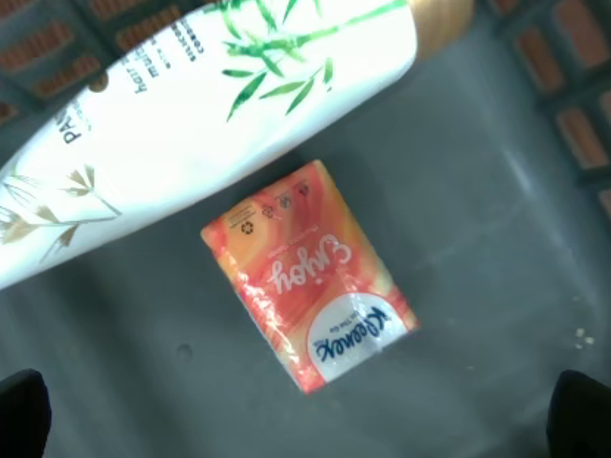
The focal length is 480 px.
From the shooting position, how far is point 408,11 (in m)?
0.168

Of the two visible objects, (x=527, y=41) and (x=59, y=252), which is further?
(x=527, y=41)

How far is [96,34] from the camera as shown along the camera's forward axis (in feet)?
0.535

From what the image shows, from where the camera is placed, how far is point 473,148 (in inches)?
8.25

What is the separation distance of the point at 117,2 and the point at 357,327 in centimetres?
13.9

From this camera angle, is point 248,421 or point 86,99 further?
point 248,421

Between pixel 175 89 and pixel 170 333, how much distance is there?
0.103 meters

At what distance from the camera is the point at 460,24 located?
0.600ft

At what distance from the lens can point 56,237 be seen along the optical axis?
5.76 inches

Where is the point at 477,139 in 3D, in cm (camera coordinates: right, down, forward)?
(7.5, -3.9, 20.9)

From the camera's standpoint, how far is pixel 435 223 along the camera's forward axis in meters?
0.209

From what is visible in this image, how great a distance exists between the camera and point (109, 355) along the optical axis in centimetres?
20.1

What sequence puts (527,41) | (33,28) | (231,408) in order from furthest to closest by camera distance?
1. (231,408)
2. (527,41)
3. (33,28)

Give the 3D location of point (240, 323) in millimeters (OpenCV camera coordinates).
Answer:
(-28, 40, 204)

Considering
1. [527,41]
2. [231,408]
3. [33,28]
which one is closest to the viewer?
[33,28]

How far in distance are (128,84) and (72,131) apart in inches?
0.94

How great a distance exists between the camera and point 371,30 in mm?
163

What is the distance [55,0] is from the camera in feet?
0.459

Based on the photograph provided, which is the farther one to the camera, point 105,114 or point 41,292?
point 41,292

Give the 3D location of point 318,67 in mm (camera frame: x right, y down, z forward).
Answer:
(4, -55, 161)

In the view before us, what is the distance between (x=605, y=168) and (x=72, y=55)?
0.199 meters

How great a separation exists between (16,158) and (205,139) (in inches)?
2.48
